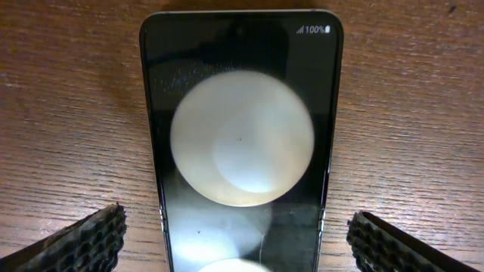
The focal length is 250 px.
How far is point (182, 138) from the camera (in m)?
0.095
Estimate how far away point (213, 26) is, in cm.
8.4
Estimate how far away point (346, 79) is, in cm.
9.6
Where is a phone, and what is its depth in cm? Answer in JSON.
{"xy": [242, 143], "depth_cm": 9.5}
